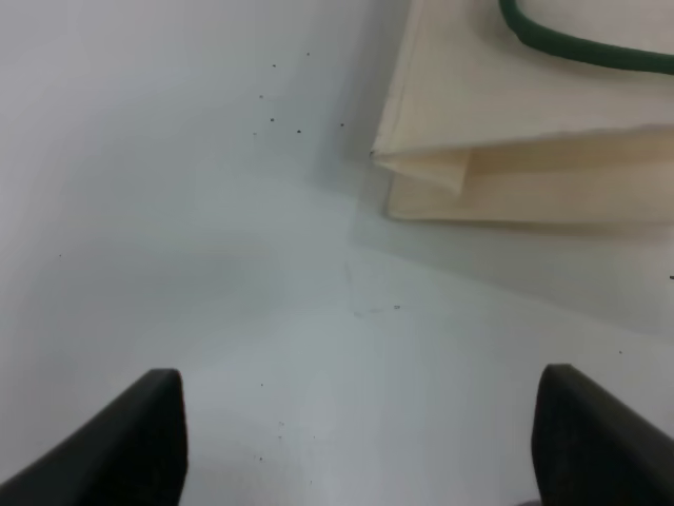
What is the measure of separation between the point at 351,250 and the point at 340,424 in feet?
0.38

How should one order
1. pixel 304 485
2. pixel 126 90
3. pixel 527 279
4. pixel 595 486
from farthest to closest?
1. pixel 126 90
2. pixel 527 279
3. pixel 304 485
4. pixel 595 486

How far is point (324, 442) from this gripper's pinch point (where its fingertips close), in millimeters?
238

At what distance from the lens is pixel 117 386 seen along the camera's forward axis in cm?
36.6

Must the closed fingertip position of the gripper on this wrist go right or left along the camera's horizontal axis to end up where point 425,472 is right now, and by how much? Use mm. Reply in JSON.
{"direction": "right", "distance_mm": 41}

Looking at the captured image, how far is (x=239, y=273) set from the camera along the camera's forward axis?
40.8 cm

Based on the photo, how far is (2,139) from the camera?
1.528ft

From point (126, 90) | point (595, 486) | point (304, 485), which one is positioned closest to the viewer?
point (595, 486)

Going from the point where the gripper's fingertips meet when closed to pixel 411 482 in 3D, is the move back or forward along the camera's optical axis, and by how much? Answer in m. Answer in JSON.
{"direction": "forward", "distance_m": 0.216}

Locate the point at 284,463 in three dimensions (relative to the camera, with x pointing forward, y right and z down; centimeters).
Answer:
(34.4, -3.1, 11.0)

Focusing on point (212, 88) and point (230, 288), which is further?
point (212, 88)

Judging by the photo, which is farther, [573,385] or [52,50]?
[52,50]

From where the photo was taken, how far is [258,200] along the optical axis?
1.444 ft

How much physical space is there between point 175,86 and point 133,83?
33 millimetres

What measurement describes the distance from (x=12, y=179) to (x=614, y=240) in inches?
16.20

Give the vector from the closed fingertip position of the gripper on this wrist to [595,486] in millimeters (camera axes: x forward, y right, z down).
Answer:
(-25, 35, 5)

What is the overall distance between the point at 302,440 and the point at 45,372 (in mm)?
153

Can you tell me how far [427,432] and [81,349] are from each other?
0.675 ft

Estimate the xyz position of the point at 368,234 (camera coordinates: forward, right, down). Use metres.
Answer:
(0.426, 0.017, -0.015)

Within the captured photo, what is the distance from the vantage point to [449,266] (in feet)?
1.36

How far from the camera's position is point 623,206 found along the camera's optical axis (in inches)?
15.86

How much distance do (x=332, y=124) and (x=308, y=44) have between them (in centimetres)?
9.3

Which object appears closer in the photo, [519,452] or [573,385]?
[573,385]

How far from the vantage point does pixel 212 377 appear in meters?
0.37

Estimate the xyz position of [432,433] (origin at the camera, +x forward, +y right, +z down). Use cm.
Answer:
(35.4, 4.9, 9.7)

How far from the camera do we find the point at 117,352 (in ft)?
1.24

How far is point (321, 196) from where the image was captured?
0.44m
